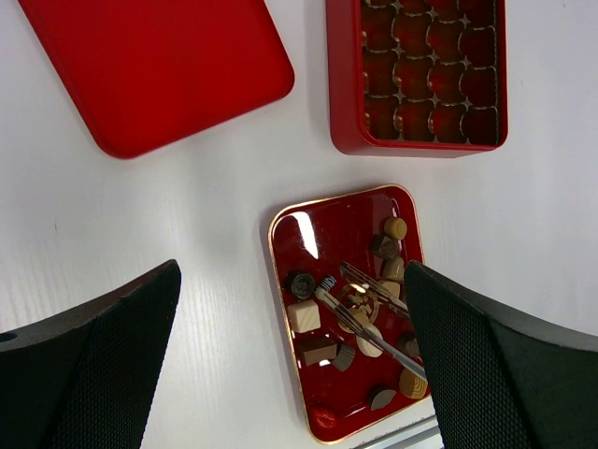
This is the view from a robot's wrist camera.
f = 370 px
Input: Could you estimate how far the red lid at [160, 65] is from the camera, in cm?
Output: Estimated at 30.9 centimetres.
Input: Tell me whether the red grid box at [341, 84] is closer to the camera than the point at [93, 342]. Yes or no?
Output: no
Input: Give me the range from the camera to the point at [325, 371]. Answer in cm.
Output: Roughly 37.2 centimetres.
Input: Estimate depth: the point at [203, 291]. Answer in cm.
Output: About 32.8 centimetres.
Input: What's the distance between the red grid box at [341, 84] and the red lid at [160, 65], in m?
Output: Somewhere around 0.162 metres.
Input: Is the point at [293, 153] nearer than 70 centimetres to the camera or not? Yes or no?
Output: yes
